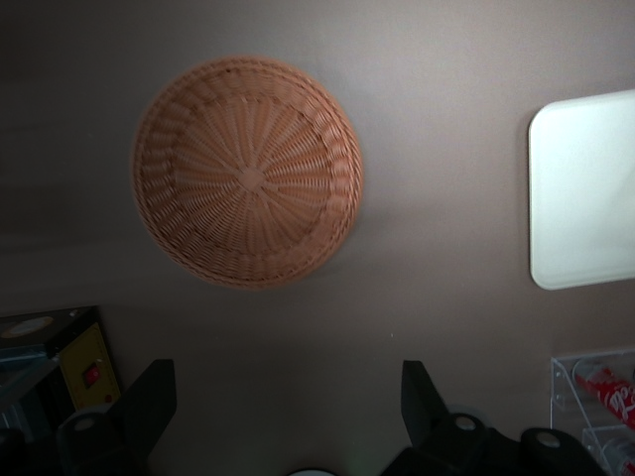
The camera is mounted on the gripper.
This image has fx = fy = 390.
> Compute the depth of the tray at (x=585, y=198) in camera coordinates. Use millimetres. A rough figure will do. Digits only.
545
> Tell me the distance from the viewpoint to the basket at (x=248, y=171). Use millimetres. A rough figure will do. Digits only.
526
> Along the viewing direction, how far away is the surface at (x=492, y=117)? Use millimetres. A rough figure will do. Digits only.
520
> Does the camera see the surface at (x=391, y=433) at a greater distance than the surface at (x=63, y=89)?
Yes.
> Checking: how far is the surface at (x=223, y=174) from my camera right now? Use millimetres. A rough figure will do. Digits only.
527
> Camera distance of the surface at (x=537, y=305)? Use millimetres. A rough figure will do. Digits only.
593
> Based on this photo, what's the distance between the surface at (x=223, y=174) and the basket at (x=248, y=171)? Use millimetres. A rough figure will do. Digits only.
35
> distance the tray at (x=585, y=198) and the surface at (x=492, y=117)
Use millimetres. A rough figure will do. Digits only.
182
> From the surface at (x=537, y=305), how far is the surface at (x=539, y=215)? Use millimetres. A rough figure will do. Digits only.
144
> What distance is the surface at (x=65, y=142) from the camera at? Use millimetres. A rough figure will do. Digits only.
529
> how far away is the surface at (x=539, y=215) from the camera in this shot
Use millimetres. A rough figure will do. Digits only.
552
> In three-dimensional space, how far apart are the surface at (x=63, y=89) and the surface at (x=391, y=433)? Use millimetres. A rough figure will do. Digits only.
720
